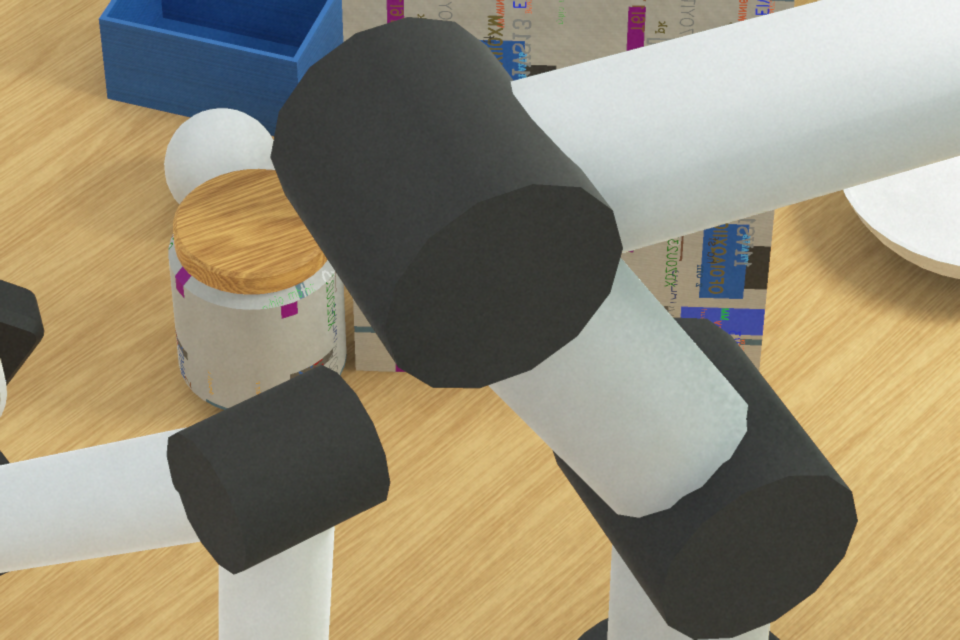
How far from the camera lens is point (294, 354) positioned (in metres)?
1.533

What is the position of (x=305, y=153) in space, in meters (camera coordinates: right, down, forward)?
(-0.063, -0.060, 1.094)

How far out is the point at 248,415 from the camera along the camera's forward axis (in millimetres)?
1026

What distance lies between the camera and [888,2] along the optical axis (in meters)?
1.150

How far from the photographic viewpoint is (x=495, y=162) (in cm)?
105.1

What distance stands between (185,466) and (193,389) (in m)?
0.535

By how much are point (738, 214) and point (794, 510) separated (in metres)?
0.163

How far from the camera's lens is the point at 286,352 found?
1.529 meters

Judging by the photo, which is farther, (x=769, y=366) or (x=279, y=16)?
(x=279, y=16)

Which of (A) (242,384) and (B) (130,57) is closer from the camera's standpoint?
(A) (242,384)

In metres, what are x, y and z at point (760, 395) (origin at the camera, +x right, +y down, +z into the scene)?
(0.117, 0.031, 1.266)

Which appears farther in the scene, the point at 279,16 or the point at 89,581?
the point at 279,16

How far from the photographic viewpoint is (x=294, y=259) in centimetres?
150.1

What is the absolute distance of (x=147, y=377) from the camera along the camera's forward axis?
5.199 ft

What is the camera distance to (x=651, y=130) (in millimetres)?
1096

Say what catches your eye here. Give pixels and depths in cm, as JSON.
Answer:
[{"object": "bin", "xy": [211, 65], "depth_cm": 169.8}]

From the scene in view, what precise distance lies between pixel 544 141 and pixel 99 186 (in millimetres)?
662

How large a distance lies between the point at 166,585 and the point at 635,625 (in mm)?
277
